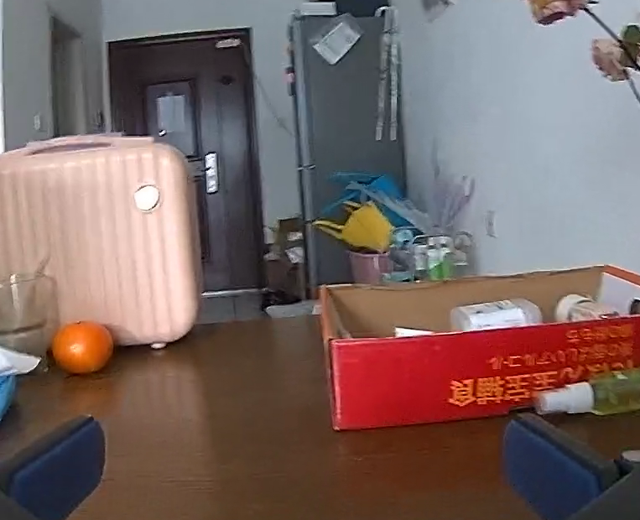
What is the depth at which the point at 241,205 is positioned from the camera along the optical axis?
4.99 metres

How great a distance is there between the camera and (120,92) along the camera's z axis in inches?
188.16

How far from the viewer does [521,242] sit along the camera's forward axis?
195.4cm

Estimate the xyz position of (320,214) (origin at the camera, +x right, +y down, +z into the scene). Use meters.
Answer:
(0.005, -0.245, 3.359)

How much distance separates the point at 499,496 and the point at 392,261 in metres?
2.30

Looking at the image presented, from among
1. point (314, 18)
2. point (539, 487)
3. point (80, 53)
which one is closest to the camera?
point (539, 487)

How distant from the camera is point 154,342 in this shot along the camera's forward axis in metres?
0.71

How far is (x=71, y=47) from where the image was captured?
3946mm

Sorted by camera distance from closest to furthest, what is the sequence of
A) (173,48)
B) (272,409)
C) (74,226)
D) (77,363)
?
(272,409), (77,363), (74,226), (173,48)

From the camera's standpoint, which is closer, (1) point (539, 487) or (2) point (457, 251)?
(1) point (539, 487)

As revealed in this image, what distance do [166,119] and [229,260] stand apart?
1.25m

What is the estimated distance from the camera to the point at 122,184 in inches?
26.58

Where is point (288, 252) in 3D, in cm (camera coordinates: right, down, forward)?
(-22.2, -5.6, 436.9)

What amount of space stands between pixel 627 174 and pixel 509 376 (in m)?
1.06

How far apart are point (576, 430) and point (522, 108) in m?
1.60

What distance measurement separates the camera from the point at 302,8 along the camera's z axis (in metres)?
3.23

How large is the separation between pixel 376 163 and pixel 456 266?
118.5cm

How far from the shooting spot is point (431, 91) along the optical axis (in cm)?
277.1

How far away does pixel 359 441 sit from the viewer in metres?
0.44

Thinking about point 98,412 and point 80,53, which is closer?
point 98,412

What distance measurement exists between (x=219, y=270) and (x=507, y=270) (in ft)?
10.82

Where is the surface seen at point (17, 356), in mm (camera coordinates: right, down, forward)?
(-273, 86, 516)

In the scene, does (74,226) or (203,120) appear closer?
(74,226)
